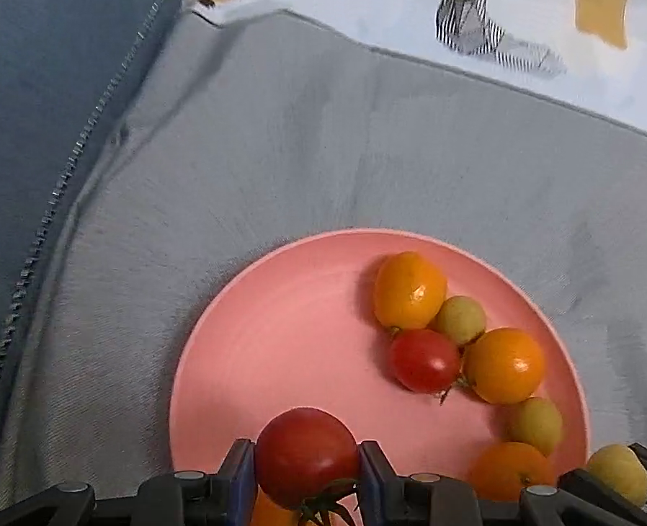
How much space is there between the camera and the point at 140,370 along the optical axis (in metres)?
0.229

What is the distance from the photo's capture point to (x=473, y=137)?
0.365 metres

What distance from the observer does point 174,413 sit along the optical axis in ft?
0.685

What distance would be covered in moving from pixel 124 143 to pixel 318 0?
0.223 meters

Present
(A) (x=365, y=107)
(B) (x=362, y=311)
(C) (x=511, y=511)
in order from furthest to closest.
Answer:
(A) (x=365, y=107) > (B) (x=362, y=311) > (C) (x=511, y=511)

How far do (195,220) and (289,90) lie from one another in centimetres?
12.8

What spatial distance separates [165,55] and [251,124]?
0.338 feet

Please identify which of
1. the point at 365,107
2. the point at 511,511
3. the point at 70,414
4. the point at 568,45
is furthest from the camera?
the point at 568,45

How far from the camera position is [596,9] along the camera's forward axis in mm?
465

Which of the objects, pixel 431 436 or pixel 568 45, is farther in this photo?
pixel 568 45

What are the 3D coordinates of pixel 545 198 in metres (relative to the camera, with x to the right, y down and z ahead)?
(0.153, -0.047, 0.347)

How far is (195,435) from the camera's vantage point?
0.214 metres

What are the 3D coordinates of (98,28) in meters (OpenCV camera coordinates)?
(-0.127, -0.139, 0.269)

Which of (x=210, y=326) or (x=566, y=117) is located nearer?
(x=210, y=326)

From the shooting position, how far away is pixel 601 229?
341mm

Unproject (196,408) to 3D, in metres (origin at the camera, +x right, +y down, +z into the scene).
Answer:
(-0.055, 0.062, 0.220)

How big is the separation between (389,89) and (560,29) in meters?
0.230

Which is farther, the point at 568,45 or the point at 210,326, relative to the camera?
the point at 568,45

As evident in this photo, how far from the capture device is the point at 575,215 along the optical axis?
1.124 ft

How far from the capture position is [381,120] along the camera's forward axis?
35.6cm

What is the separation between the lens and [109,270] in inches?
9.75

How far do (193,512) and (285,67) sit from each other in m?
0.328

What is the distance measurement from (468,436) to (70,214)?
0.233 meters
